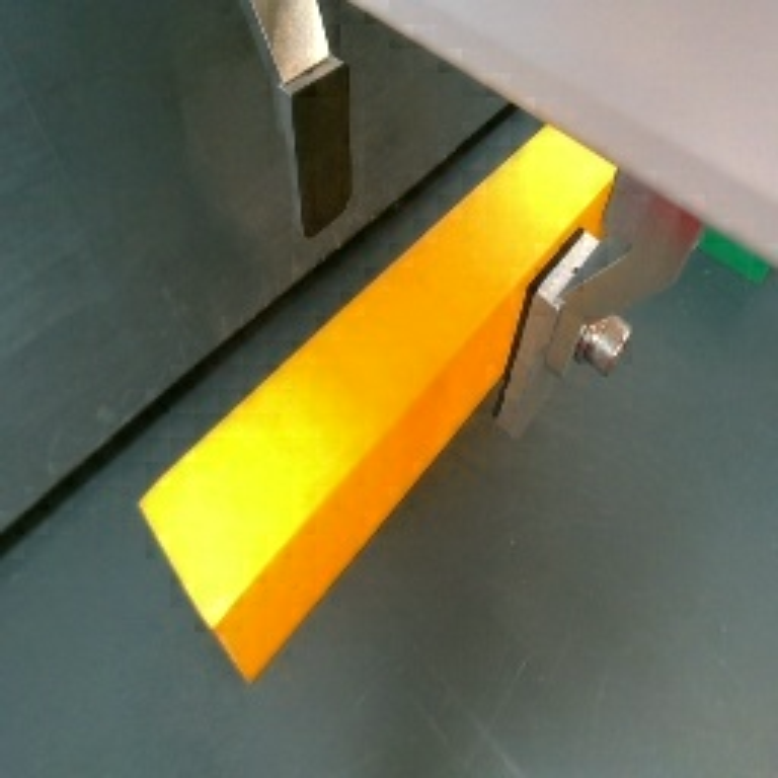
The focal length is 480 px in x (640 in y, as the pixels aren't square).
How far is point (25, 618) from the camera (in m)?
0.150
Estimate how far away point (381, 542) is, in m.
0.157
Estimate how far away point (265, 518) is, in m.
0.123
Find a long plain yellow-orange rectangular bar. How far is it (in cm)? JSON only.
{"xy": [268, 509], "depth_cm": 12.4}
